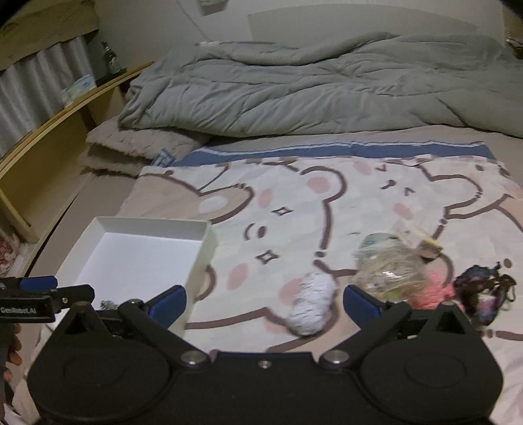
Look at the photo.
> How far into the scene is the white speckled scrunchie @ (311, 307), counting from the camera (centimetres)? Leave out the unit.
26.4
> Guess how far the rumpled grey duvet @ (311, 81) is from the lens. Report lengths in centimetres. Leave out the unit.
66.9
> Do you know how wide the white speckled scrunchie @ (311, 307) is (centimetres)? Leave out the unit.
4.5
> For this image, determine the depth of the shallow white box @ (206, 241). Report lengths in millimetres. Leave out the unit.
379
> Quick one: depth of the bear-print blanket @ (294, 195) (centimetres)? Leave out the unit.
45.6
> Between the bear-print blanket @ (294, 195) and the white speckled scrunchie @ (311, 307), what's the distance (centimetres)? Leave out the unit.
24.4
